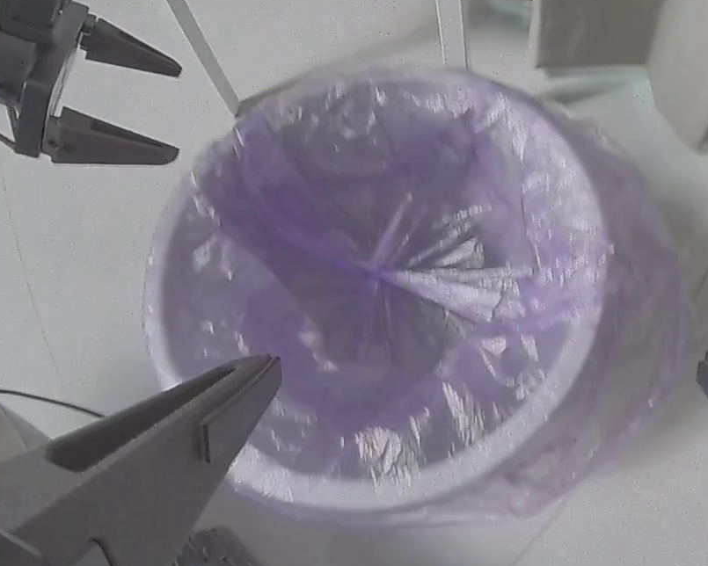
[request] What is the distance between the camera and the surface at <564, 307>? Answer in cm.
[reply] Somewhere near 18.6cm.
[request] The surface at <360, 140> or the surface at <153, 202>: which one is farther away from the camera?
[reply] It would be the surface at <153, 202>.
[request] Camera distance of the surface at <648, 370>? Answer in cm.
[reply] The surface at <648, 370> sits about 20.2cm away.
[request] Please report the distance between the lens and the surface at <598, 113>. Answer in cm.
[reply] About 46.9cm from the camera.
